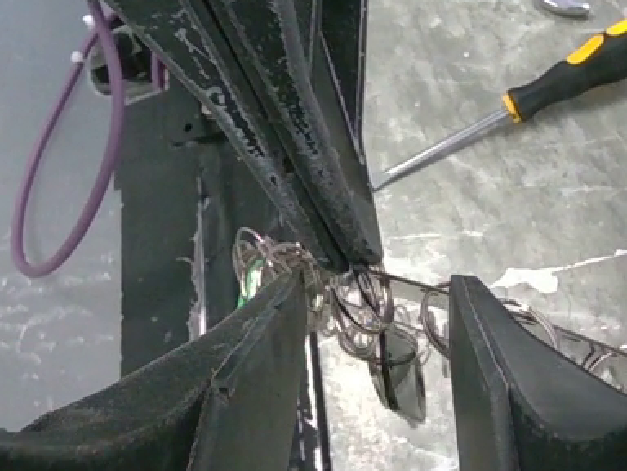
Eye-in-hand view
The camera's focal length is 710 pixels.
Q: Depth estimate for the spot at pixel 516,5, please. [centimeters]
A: Depth: 42.8 centimeters.
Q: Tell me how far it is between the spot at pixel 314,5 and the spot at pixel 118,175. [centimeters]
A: I get 38.0 centimeters.
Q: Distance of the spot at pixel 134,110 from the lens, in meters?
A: About 0.508 meters.
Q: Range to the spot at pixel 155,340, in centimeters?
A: 43.3 centimeters from the camera.
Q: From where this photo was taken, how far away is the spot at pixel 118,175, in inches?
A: 19.3 inches, roughly.
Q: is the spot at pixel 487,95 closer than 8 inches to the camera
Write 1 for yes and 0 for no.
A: 0
